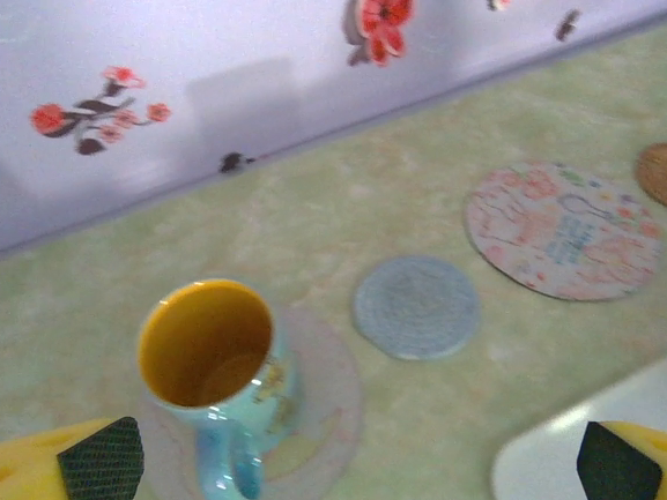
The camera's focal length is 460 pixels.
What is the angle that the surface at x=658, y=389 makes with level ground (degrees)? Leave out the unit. 1
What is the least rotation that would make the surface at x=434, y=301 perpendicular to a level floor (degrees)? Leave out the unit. 90
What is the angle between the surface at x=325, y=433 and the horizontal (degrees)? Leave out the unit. 1
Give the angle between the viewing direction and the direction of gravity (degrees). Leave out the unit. 37
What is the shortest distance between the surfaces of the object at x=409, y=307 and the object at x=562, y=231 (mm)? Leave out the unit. 35
